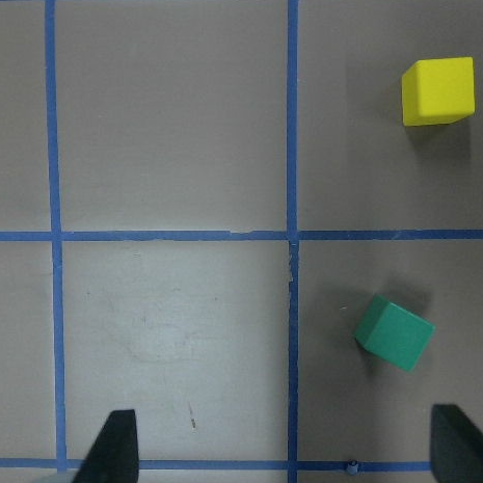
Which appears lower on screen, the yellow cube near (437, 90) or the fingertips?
the fingertips

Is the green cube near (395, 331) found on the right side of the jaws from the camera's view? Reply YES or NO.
YES

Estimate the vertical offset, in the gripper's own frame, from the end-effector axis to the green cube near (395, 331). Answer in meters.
down 0.052 meters

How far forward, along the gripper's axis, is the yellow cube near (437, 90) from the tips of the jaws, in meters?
about 0.284 meters

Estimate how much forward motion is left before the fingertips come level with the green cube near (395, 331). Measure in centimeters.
about 27.2 centimeters

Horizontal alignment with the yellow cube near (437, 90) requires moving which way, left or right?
right

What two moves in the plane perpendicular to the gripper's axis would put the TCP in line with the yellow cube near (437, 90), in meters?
right 0.157 meters and up 0.162 meters

